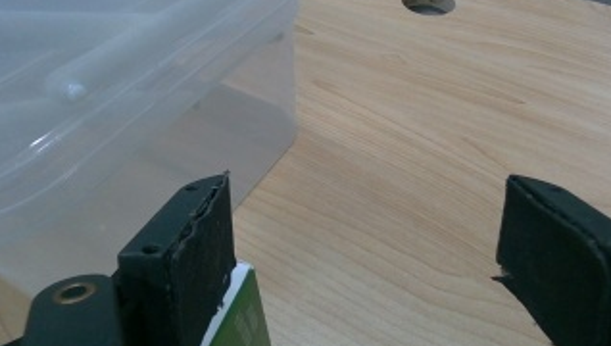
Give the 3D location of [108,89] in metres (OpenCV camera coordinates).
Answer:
(-0.064, -0.027, 0.139)

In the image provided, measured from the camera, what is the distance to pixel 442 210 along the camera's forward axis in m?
0.239

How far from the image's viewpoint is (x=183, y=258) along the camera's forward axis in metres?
0.071

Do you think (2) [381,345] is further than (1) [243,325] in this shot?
Yes

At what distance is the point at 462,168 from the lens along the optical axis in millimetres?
259

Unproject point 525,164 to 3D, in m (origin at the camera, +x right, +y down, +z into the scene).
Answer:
(0.141, -0.006, 0.259)

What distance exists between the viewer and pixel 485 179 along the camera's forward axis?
0.828ft

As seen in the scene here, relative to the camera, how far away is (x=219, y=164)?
22.0 centimetres

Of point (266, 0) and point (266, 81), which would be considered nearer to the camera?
point (266, 0)

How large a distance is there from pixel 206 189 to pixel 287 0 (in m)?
0.140

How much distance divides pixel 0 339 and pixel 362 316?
0.170m

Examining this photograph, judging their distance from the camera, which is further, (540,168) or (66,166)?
(540,168)

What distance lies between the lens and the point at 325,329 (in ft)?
0.654

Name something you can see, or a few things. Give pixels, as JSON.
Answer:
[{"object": "clear box", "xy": [68, 70]}]

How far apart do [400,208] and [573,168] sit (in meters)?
0.118

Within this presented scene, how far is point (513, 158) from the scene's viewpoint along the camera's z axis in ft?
0.860

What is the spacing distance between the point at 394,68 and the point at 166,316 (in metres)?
0.292

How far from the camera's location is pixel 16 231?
12.9 cm
